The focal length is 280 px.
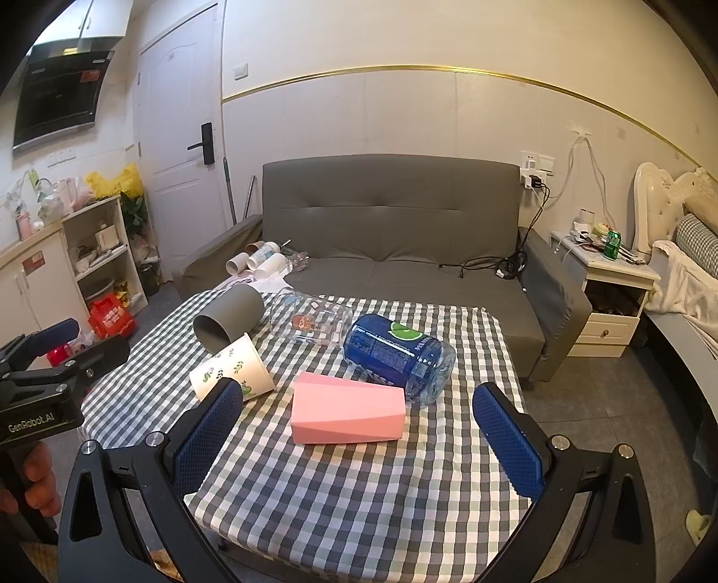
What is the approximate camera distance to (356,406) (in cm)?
22.0

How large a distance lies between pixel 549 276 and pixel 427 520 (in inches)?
32.02

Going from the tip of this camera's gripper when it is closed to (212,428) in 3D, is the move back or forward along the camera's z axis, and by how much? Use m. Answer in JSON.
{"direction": "back", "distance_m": 0.052}

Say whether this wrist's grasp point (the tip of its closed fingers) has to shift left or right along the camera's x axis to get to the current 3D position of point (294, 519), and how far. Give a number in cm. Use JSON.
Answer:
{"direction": "left", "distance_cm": 5.3}

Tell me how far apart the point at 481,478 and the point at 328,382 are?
0.548 ft

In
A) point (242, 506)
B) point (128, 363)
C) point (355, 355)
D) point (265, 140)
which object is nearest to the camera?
point (242, 506)

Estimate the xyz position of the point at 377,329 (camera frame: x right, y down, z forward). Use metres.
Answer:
(0.019, 0.030, 0.291)

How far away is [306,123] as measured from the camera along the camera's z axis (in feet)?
3.546

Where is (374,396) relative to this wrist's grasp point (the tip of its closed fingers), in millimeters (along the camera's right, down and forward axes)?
(13, 46, 101)

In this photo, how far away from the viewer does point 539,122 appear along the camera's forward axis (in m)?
0.824

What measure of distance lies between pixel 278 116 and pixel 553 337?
1.446 meters

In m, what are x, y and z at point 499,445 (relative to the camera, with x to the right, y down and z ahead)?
(0.049, 0.051, 0.078)

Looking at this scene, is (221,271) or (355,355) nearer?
(355,355)

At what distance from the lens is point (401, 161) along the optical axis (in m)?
1.010

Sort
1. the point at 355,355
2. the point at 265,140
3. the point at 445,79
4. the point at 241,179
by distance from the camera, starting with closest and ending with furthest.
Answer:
the point at 355,355 < the point at 445,79 < the point at 265,140 < the point at 241,179

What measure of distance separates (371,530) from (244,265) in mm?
1121

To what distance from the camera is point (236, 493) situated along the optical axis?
18.3 cm

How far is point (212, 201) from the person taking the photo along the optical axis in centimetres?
140.0

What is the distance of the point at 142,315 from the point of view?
1.425 m

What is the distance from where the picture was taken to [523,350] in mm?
705

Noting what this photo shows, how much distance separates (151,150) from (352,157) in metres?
1.497

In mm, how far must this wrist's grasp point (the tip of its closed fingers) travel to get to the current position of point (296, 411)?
108

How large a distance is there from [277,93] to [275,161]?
362 mm

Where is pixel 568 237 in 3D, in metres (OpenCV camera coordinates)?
(0.928, -0.283, 0.941)

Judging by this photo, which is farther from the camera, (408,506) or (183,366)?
(183,366)

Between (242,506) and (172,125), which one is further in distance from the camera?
(172,125)

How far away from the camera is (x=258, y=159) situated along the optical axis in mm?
1216
